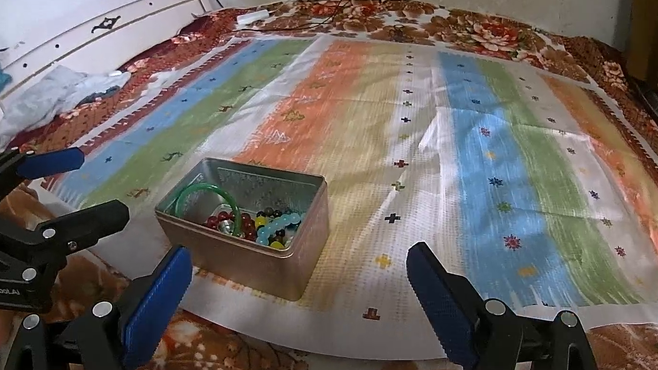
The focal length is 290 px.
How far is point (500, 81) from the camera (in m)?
0.584
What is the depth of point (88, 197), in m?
0.359
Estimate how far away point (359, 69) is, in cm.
65.1
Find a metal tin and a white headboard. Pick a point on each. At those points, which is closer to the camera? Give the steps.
Metal tin: pixel (282, 273), depth ≈ 21.2 cm
White headboard: pixel (108, 39), depth ≈ 86.9 cm
Compare the depths: 21.2 < 86.9
Closer: metal tin
